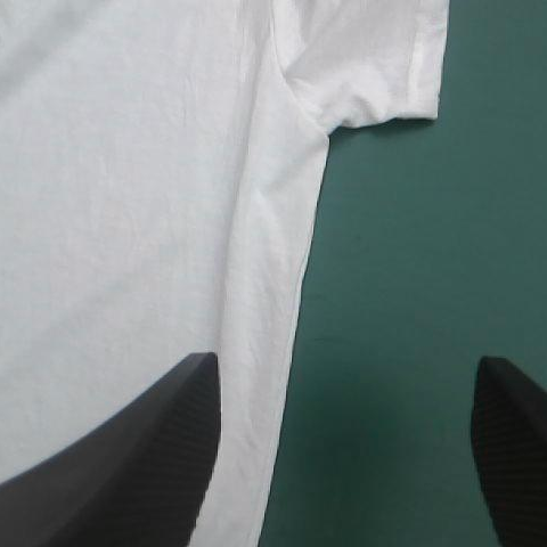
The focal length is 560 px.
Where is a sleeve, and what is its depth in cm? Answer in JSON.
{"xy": [360, 62], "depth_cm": 32.1}
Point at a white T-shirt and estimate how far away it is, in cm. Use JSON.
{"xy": [153, 143], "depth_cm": 30.4}
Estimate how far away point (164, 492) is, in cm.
9.0
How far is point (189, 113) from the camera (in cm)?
30.9
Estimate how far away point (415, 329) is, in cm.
28.8
